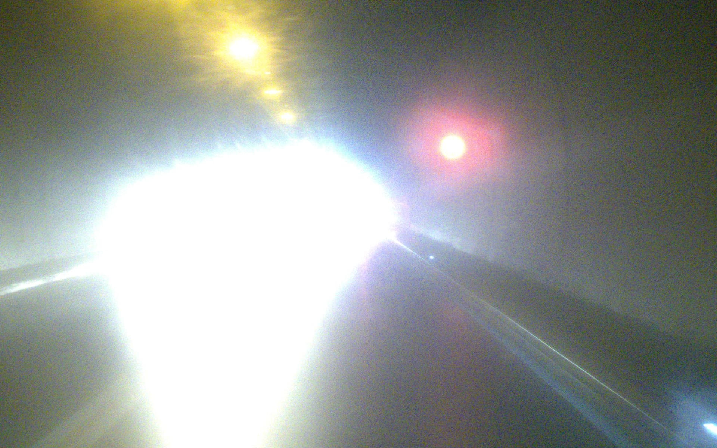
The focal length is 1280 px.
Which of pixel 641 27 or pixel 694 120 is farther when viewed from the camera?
pixel 641 27

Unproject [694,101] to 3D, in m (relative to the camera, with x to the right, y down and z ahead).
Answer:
(3.49, -1.21, 13.22)

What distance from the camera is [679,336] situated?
12.6 metres

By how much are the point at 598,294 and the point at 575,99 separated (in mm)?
3659

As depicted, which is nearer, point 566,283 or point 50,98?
point 566,283

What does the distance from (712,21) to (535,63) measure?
10.8m

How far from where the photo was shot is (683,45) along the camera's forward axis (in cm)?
1322

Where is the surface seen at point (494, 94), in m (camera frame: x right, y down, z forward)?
(3.17, -2.85, 29.29)

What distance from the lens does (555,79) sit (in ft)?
69.1

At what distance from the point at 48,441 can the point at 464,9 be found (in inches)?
675

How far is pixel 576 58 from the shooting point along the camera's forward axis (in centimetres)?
1865

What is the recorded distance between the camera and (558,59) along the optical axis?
64.4 ft

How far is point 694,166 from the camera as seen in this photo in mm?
13072

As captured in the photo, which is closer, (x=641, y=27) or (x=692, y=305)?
(x=692, y=305)

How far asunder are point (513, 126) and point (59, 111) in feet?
34.1

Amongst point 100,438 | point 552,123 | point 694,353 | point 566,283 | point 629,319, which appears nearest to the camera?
point 100,438

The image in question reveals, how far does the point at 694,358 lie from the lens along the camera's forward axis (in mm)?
11355

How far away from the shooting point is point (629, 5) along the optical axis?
15.1 m

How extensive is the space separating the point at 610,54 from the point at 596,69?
1023 millimetres

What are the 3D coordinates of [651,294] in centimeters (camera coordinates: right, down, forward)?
(336, 85, 1456)

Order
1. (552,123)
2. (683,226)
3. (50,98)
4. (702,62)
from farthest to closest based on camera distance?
(50,98) > (552,123) > (683,226) > (702,62)

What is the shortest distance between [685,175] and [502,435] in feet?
19.0

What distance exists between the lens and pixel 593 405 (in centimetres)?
960
